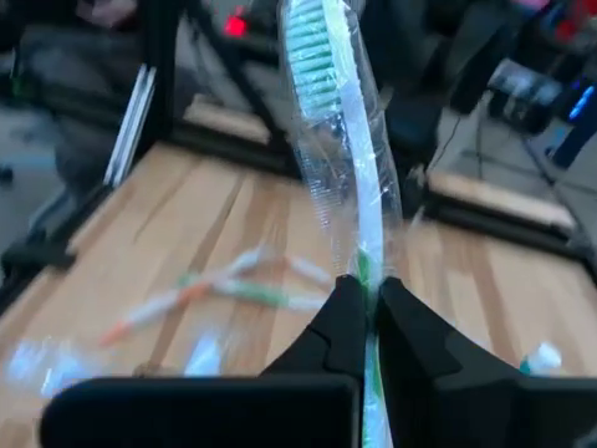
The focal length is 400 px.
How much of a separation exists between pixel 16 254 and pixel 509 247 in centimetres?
65.9

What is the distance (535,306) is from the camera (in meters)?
0.543

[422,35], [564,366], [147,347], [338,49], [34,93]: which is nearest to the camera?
[338,49]

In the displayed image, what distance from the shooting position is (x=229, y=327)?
1.344 feet

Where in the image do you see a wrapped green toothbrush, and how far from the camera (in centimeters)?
(350, 162), 11.3 centimeters

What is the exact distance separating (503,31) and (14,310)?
17.13 inches

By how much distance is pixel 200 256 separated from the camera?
473mm

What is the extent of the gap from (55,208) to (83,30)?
0.619 m

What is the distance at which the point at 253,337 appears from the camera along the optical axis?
407mm

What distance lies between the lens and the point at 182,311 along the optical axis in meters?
0.413

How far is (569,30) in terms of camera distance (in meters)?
0.220

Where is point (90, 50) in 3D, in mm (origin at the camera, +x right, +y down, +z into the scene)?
(-581, -487, 1180)

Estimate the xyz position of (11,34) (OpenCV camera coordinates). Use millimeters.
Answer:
(-389, -259, 583)

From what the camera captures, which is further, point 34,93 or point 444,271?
point 34,93

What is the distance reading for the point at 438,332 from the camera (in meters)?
0.070

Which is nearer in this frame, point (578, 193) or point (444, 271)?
point (444, 271)

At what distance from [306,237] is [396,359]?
46.6 cm

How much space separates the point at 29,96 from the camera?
0.605 meters
